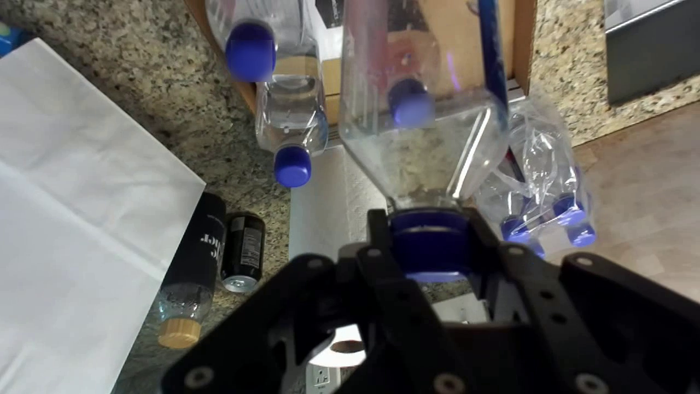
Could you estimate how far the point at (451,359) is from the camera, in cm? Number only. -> 7.5
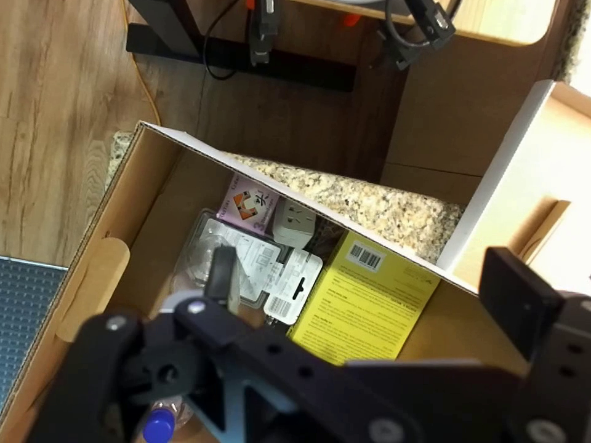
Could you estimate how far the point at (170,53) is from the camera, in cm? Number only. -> 133.9
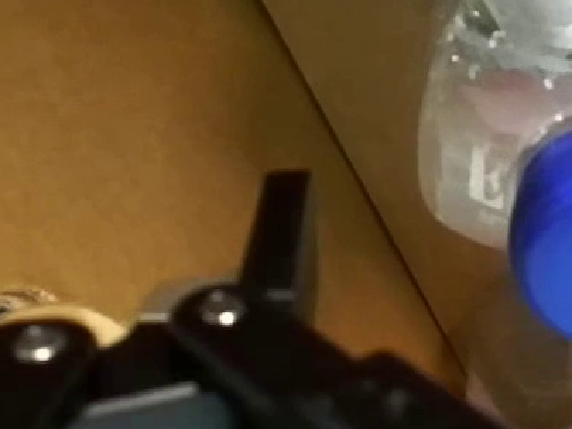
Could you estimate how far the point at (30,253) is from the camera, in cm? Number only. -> 20.9
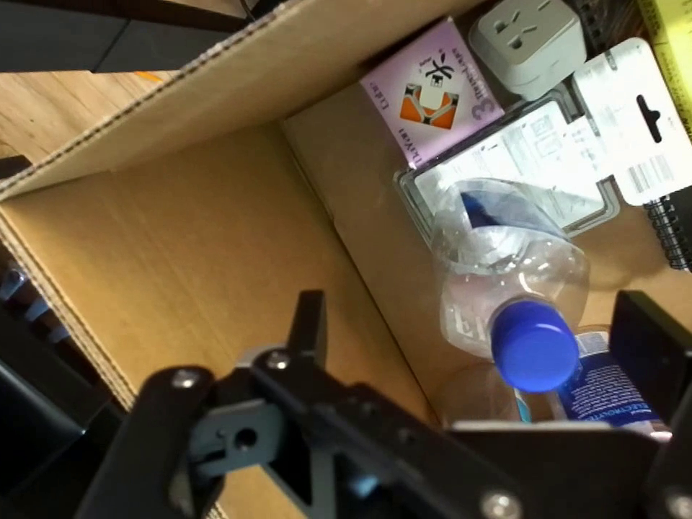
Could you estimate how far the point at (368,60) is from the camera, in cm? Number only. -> 29.2
